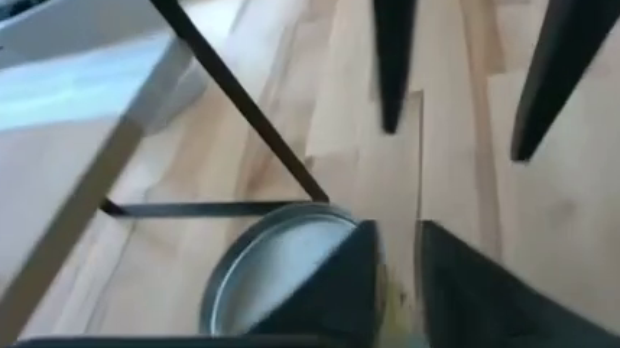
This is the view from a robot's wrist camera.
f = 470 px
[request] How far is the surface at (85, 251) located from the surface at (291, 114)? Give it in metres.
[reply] Close to 0.193 metres.
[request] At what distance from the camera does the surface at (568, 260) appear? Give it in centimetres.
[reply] 21.2 centimetres from the camera.
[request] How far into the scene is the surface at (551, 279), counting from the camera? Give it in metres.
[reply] 0.211 metres, roughly.
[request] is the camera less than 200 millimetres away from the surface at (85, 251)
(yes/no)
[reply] No.
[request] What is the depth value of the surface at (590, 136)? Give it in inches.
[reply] The surface at (590, 136) sits about 9.6 inches away.
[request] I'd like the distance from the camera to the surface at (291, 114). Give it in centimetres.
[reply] Depth: 37.6 centimetres.
